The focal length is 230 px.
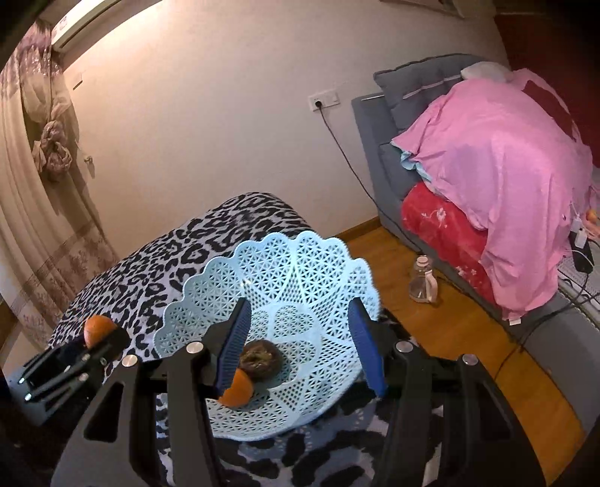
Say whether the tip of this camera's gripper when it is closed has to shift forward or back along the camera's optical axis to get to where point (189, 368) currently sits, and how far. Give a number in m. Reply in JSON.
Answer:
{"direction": "back", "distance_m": 0.066}

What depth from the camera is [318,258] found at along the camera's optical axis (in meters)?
0.24

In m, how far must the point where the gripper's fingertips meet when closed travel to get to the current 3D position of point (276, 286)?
0.14

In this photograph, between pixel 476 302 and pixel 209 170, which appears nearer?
pixel 476 302

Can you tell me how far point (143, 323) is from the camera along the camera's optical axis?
293 mm

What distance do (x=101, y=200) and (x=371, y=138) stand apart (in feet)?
5.38

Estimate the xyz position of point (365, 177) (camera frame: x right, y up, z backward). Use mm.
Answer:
(429, 430, -1359)

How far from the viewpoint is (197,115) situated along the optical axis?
3.223 ft

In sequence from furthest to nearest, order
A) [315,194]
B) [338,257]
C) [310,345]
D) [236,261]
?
[315,194] > [236,261] > [338,257] > [310,345]

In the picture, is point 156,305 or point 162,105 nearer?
point 156,305

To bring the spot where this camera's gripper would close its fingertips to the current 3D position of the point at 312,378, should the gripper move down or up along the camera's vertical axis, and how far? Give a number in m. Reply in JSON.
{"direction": "down", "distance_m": 0.073}

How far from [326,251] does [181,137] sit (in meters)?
1.16

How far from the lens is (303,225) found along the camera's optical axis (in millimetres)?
398

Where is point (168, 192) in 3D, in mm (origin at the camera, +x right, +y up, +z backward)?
(-712, 294, -1117)

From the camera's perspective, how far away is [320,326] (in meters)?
0.21

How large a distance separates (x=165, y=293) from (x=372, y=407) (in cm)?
34.7

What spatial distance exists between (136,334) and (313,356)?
0.28m

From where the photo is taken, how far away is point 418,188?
1034 millimetres

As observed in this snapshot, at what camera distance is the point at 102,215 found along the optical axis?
3.400ft

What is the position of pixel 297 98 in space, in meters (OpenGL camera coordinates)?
(0.003, 0.798, -1.072)

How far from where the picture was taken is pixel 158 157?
3.328ft

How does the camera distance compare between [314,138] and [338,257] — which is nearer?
[338,257]

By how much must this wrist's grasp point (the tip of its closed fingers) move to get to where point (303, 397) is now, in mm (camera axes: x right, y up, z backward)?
(4, -79, -19)

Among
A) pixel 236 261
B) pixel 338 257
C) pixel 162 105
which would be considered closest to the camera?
pixel 338 257

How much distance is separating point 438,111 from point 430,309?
0.98 m

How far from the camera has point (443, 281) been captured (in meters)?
0.97

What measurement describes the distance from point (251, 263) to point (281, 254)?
0.04 meters
